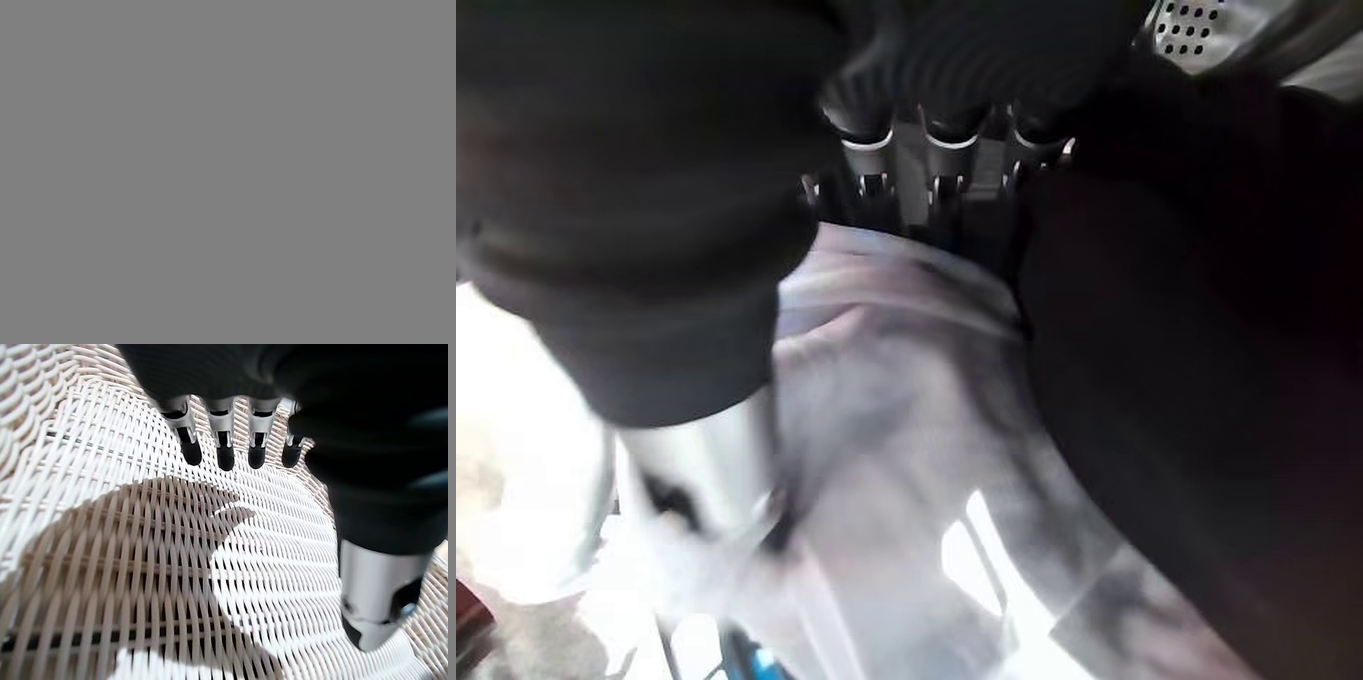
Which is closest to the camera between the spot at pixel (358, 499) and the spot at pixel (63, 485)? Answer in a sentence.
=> Comparing the spot at pixel (358, 499) and the spot at pixel (63, 485), the smaller distance from the camera belongs to the spot at pixel (358, 499).
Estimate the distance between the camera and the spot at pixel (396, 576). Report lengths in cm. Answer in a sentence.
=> The spot at pixel (396, 576) lies at roughly 5.7 centimeters from the camera.
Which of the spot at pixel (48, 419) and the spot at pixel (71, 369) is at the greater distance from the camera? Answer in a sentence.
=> Of the pair the spot at pixel (48, 419) and the spot at pixel (71, 369), the one farther out is the spot at pixel (71, 369).
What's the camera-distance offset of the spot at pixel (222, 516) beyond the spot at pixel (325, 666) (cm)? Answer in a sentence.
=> Measured from the camera, the spot at pixel (222, 516) sits behind the spot at pixel (325, 666) by 3.6 centimeters.
